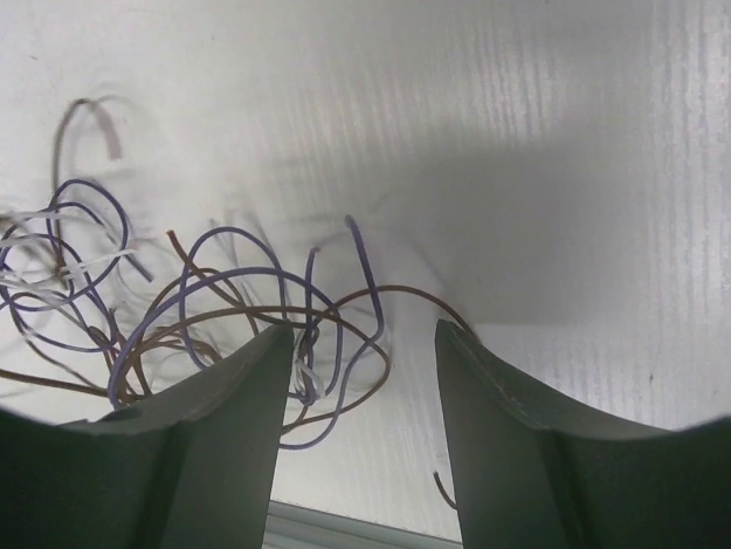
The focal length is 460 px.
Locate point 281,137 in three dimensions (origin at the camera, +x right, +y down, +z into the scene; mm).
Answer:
(-29, -48, 159)

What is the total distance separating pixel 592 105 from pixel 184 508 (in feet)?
0.42

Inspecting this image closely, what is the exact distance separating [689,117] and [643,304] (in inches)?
1.99

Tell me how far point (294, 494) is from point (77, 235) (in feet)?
0.54

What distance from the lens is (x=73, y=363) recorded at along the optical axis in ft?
0.86

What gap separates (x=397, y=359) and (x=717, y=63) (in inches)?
4.94

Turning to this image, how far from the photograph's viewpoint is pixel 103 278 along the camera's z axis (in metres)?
0.22

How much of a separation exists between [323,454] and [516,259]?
0.13 metres

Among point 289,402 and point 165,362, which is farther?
point 165,362

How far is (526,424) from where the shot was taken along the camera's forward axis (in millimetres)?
68

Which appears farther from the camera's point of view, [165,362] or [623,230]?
[165,362]

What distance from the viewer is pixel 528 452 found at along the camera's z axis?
0.211ft

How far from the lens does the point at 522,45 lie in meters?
0.12

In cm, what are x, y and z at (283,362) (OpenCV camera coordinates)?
(-2.4, 2.5, 13.5)

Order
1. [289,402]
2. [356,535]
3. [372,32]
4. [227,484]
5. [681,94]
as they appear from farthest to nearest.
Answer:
[356,535] > [289,402] > [372,32] > [681,94] > [227,484]

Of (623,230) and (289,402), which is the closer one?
(623,230)

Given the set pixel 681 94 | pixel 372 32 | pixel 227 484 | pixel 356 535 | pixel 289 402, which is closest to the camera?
pixel 227 484

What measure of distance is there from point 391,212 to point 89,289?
17.1 centimetres

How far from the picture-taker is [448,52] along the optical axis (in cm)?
12.8

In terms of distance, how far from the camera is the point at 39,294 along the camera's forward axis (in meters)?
0.25

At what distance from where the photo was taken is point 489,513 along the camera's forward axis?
0.09m

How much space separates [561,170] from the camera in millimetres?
127

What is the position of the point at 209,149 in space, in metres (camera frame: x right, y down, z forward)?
(-0.058, -0.048, 0.173)
